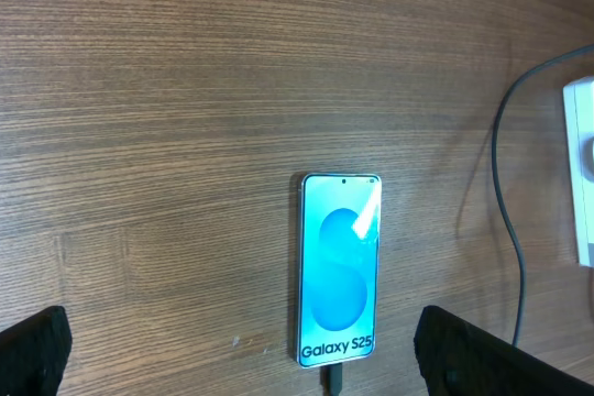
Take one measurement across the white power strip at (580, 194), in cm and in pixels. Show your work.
Actual size ≈ 20.2 cm
Endpoints: (580, 79), (580, 263)
Size in the image = 263 − 79 = 184 px
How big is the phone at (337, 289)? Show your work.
Actual size ≈ 14.4 cm
Endpoints: (335, 362), (341, 174)
Size in the image = √((341 − 335)² + (362 − 174)²) = 188 px
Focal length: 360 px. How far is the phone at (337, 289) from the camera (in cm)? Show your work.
Depth = focal length × actual size / size in the image = 360 × 14.4 / 188 = 27.6 cm
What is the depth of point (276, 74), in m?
0.253
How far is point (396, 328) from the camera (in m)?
0.306
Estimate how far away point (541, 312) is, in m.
0.379
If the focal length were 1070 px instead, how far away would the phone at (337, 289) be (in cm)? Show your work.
Depth = focal length × actual size / size in the image = 1070 × 14.4 / 188 = 82.0 cm
